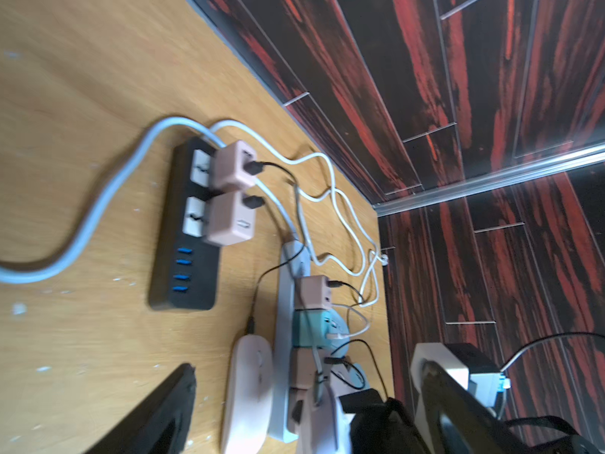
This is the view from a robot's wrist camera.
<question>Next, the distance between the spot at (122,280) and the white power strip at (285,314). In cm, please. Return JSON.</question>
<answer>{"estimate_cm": 19.0}</answer>
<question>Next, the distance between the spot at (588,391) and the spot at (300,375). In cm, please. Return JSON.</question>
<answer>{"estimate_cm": 64.0}</answer>
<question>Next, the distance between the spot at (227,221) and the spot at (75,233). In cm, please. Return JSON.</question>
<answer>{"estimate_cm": 10.8}</answer>
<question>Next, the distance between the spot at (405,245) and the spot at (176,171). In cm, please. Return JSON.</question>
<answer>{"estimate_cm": 71.2}</answer>
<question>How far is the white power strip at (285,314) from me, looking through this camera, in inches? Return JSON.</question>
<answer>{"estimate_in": 13.1}</answer>
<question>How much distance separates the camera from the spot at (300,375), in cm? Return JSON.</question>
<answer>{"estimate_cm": 29.4}</answer>
